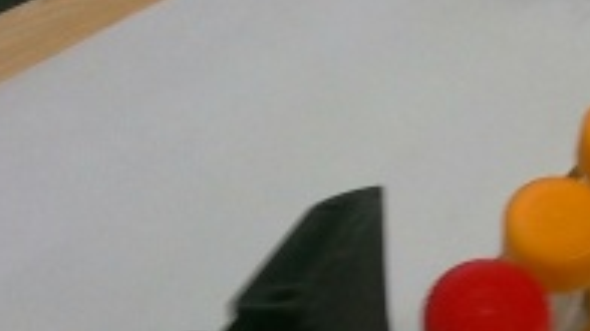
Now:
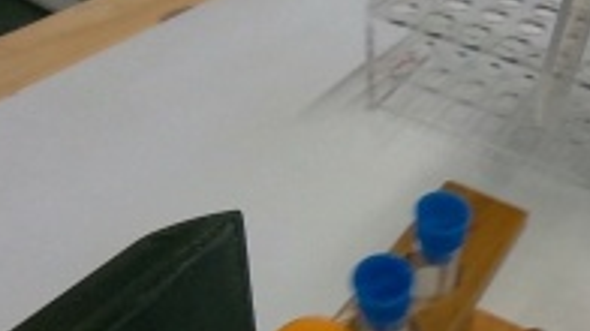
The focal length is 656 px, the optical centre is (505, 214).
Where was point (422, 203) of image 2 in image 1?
out of view
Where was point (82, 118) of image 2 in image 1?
out of view
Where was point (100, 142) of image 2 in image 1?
[310, 9]
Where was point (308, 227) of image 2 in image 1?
[512, 93]
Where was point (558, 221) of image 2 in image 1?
out of view
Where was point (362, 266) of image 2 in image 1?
out of view
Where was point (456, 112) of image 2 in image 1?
out of view
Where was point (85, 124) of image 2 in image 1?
out of view
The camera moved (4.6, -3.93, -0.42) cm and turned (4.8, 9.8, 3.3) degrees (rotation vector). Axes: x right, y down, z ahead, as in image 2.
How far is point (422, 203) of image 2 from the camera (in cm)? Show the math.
Match in image 1: out of view, so can't triangulate
Estimated depth ~ 19.3 cm
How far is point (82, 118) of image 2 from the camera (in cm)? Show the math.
Match in image 1: out of view, so can't triangulate
Estimated depth ~ 38.5 cm
